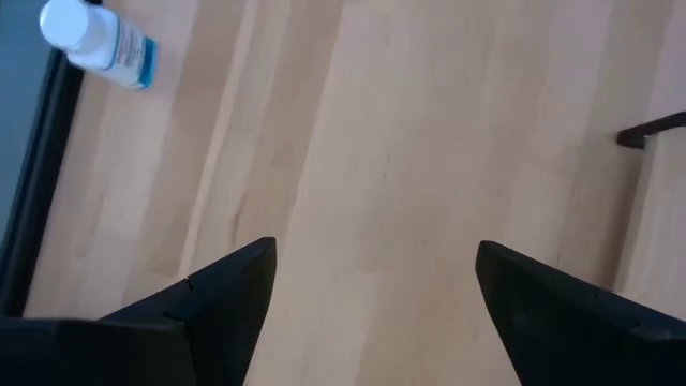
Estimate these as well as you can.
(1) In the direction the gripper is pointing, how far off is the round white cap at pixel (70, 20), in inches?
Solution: 7.6in
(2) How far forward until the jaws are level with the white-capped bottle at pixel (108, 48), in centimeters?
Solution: 21.0cm
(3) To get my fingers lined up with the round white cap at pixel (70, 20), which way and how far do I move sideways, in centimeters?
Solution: 22.0cm to the left
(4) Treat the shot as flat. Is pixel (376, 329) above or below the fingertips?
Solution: below
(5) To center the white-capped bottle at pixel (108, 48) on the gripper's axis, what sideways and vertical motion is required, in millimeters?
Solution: 207mm to the left and 73mm up
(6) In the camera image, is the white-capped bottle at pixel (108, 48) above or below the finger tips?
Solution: above
